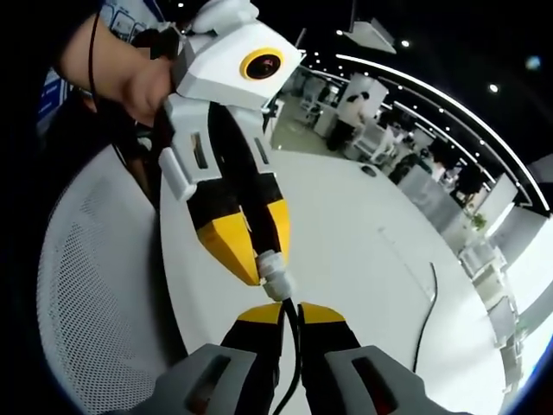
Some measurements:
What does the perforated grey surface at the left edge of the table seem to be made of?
Mesh, possibly plastic or fabric.
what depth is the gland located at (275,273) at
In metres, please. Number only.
0.11
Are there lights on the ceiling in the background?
Yes, there are bright lights on the dark ceiling.
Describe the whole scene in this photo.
A wide, fisheye-like view shows a hand-held or robotic gripper with yellow-and-black jaw tips holding a small whitish fitting above a pale tabletop, while another pair of similar jaws reaches in from the bottom near a black cable. A person's arm and a mesh surface are at the left. Behind the table is an open office-like room with a dark ceiling, curved-looking strips of light and people in the distance.
